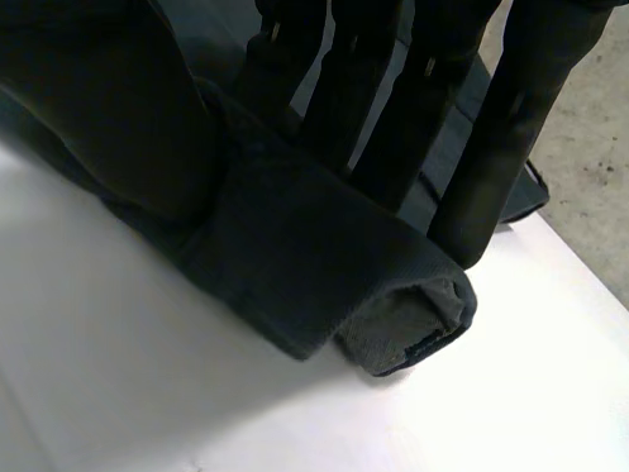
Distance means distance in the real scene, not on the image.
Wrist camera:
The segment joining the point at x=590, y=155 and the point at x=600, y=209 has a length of 56 mm.
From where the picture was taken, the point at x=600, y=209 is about 511 mm away.
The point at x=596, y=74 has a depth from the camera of 501 mm.
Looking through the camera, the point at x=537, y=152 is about 534 mm away.
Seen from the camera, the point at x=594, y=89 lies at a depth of 503 mm.
